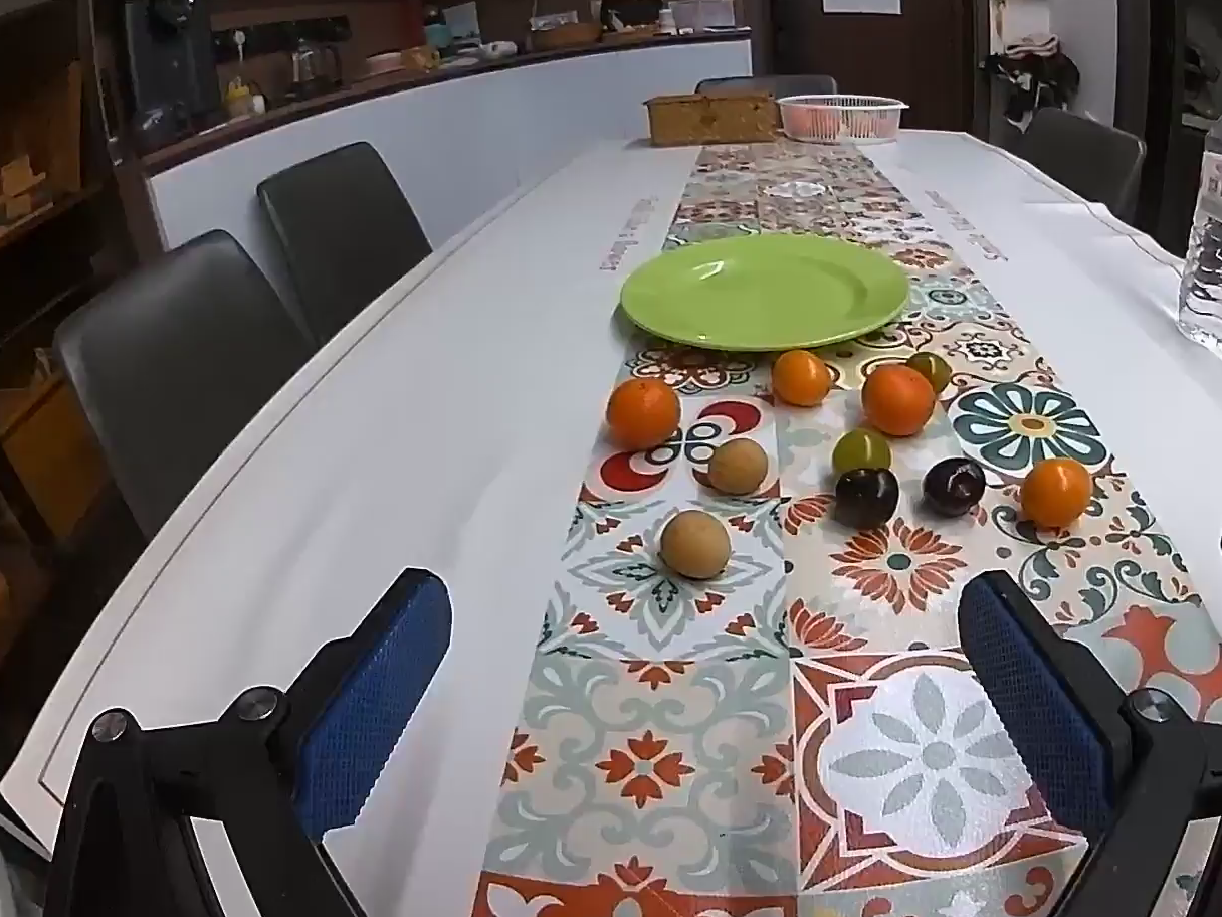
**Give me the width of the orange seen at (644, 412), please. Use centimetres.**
4 centimetres

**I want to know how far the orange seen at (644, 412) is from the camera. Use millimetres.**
312 millimetres

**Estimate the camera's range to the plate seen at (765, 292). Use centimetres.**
48 centimetres

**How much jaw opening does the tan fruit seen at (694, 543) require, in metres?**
0.03 metres

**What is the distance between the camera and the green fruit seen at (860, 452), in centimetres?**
28 centimetres

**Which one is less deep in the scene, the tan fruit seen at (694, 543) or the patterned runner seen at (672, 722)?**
the patterned runner

